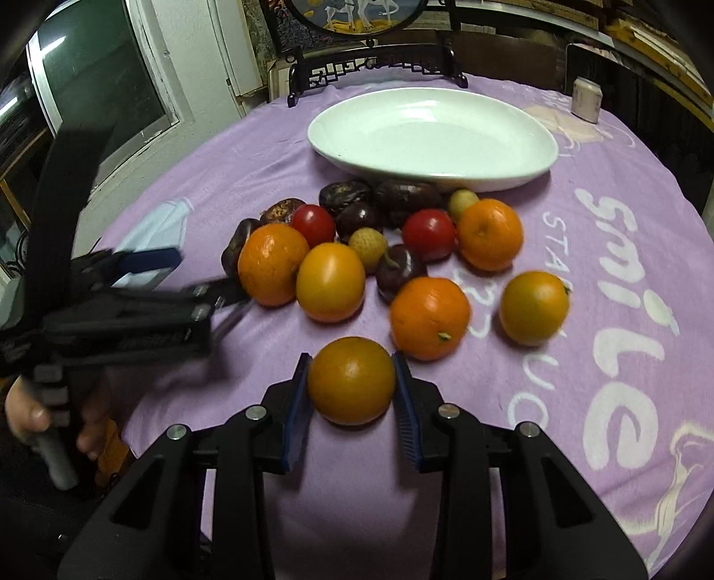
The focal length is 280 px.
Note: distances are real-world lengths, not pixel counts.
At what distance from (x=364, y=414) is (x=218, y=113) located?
1.552m

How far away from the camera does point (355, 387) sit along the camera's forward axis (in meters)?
0.092

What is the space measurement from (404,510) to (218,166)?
395 millimetres

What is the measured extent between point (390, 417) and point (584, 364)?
0.108 metres

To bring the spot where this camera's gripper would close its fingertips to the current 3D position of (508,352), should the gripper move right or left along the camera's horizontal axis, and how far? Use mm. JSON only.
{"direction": "right", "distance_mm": 76}

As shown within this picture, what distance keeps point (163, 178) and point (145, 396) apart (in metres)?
0.393

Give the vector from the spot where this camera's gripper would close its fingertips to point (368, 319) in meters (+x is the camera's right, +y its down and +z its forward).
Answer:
(0.007, -0.022, 0.015)

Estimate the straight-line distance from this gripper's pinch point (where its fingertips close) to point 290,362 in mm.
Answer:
34

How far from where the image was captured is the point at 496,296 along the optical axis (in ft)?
0.456

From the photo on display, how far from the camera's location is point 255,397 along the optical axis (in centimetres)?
12.4

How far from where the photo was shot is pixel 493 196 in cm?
18.8

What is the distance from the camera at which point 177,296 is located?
106mm

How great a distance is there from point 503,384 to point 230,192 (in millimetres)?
273

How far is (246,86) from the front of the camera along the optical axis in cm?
111.6

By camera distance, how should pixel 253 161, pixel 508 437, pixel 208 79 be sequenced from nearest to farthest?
1. pixel 508 437
2. pixel 253 161
3. pixel 208 79

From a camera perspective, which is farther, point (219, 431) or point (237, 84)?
point (237, 84)

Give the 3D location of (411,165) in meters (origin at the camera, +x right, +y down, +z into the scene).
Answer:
(0.051, -0.111, 0.220)

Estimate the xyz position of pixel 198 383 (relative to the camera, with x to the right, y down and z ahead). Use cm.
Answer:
(-8.8, 5.2, 13.2)

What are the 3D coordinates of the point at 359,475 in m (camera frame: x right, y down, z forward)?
(0.003, 0.076, 0.096)

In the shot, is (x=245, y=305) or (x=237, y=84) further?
(x=237, y=84)

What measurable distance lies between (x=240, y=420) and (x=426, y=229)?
0.129 meters

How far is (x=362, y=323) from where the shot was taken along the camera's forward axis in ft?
0.468

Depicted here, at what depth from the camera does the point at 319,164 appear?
25.6 cm

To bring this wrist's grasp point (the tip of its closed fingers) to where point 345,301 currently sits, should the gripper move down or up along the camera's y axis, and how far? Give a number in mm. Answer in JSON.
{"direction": "up", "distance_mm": 32}

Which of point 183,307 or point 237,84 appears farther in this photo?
point 237,84

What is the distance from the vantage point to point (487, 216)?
0.130m

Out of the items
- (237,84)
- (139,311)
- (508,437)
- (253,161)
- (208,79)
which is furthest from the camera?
(237,84)
